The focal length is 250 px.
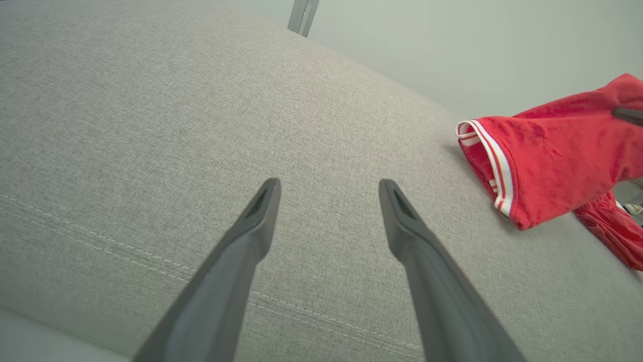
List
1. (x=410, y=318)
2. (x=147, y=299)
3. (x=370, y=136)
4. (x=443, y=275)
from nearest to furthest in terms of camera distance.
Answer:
(x=443, y=275), (x=147, y=299), (x=410, y=318), (x=370, y=136)

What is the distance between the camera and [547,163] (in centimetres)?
26.2

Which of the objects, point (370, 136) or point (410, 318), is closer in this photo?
point (410, 318)

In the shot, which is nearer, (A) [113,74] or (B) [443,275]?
(B) [443,275]

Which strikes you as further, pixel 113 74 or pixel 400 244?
pixel 113 74

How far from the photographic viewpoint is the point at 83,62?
203 mm

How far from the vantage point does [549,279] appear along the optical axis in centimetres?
24.9

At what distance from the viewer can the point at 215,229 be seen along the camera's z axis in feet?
0.571

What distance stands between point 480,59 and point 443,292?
2.683 ft

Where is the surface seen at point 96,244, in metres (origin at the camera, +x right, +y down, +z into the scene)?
(-0.150, 0.047, 0.158)

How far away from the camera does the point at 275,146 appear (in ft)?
0.719

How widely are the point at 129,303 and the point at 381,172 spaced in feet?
0.758

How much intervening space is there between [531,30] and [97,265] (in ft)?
3.073

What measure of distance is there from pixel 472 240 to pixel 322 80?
251mm

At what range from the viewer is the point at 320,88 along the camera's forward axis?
0.301 meters

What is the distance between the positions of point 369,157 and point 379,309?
13.9cm

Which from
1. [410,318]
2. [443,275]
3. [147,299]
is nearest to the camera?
[443,275]

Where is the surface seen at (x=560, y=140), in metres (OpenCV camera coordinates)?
(0.267, -0.038, 0.261)

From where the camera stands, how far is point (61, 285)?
0.162 m

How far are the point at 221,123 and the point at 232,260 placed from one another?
0.172m

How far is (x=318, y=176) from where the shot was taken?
0.217 meters

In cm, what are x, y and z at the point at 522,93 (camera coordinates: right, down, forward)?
(59.6, -23.8, 70.0)

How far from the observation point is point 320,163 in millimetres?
226
